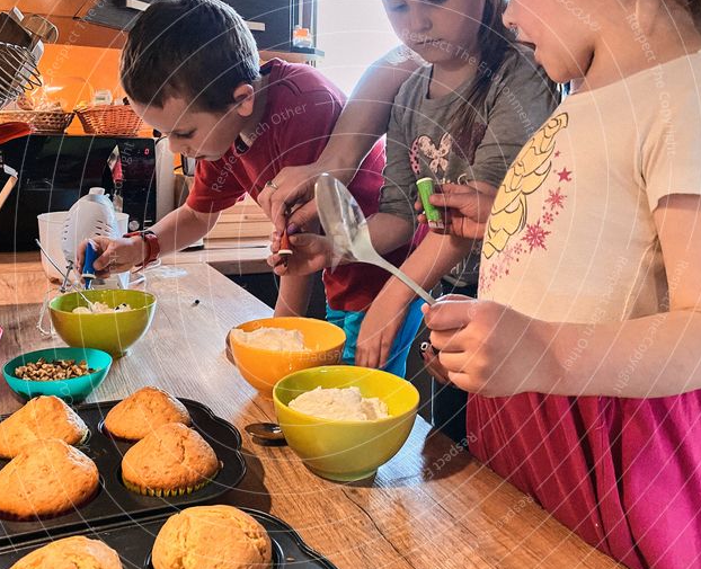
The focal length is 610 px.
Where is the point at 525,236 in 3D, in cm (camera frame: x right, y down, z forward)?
(11, -3, 39)

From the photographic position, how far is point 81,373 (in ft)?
1.52

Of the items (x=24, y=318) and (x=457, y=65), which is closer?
(x=457, y=65)

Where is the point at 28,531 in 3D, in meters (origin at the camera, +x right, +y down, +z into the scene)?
(-0.15, 0.12, 0.29)

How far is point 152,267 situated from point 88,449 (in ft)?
1.86

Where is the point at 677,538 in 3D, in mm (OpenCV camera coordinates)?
(186, 144, 353)

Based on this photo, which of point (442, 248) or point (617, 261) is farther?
point (442, 248)

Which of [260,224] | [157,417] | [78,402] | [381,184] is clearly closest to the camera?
[157,417]

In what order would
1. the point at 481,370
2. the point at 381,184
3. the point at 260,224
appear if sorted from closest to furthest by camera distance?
the point at 481,370 < the point at 381,184 < the point at 260,224

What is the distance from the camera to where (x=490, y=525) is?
311 millimetres

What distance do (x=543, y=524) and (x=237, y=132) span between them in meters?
0.47

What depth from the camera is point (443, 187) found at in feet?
1.64

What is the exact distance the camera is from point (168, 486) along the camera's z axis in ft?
1.06

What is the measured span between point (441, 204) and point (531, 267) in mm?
120

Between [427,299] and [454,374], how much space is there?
0.06 meters

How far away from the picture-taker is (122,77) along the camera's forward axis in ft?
1.76

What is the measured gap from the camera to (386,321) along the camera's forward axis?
559 mm

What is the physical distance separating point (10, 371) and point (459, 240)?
0.36 metres

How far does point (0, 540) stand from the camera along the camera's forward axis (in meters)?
0.28

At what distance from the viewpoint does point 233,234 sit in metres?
1.09

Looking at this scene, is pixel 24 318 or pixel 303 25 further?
pixel 24 318

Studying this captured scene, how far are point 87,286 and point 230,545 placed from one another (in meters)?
0.52

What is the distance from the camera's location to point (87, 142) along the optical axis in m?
1.06
